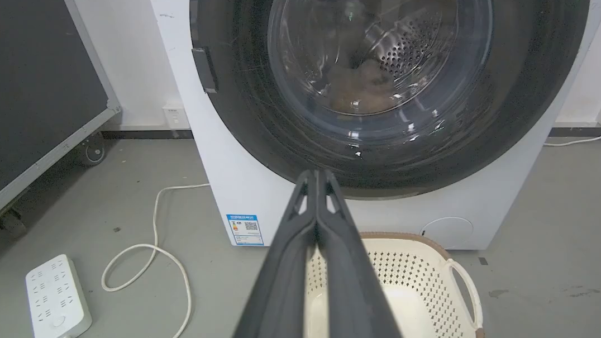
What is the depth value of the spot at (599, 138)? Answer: 36.5 in
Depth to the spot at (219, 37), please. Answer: 14.4 in
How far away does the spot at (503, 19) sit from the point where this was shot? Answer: 12.1 in
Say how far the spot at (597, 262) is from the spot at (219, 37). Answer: 36.8 in
